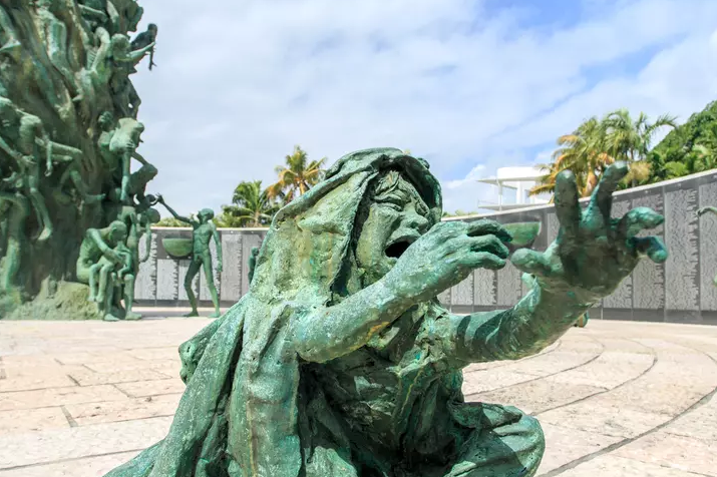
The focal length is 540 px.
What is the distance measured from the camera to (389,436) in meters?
1.67

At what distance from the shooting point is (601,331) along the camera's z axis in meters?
9.32

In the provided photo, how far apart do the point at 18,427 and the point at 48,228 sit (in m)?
8.26

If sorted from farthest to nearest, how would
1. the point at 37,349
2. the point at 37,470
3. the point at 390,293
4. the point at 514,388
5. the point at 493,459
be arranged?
the point at 37,349, the point at 514,388, the point at 37,470, the point at 493,459, the point at 390,293

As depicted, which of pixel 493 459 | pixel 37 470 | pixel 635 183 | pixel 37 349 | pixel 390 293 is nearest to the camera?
pixel 390 293

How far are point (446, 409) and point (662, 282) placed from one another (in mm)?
10749

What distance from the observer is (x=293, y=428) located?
144 cm

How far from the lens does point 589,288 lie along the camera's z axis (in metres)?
1.22

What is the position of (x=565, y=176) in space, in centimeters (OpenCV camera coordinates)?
(38, -11, 105)

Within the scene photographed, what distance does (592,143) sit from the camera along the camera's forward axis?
2278cm

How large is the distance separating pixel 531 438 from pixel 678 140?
2865cm

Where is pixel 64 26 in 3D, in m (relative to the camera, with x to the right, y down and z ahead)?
(-5.98, -4.28, 10.71)

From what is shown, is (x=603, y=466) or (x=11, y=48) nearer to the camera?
(x=603, y=466)

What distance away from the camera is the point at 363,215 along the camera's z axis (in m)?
1.60

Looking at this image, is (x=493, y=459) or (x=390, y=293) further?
(x=493, y=459)

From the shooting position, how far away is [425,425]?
1.73 m

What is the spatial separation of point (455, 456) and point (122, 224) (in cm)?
970

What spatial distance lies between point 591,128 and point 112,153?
20.3 metres

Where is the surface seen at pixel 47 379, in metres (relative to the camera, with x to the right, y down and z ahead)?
(-2.49, 1.13, 4.00)

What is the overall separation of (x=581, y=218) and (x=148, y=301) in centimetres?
1676

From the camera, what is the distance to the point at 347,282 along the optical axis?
1573 mm

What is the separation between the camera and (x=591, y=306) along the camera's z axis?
1280mm
